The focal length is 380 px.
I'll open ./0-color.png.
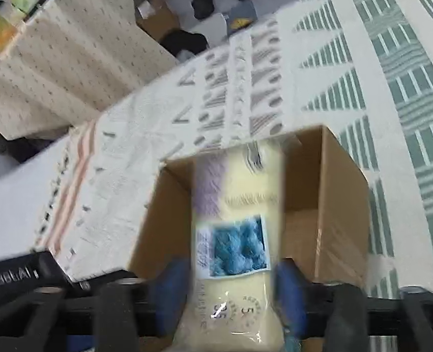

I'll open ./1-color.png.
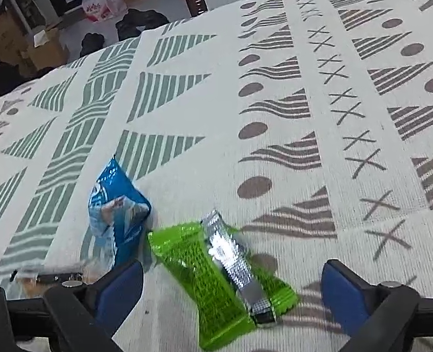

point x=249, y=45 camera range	31.6 centimeters
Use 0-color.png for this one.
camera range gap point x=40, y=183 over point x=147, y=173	24.7 centimeters
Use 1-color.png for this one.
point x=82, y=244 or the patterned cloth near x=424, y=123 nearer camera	the patterned cloth near x=424, y=123
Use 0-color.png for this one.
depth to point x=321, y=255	19.1 centimeters
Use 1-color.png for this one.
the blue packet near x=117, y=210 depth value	19.1 centimeters
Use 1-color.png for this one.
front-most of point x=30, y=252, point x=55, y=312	point x=55, y=312
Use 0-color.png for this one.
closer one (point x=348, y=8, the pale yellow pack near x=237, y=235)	the pale yellow pack near x=237, y=235
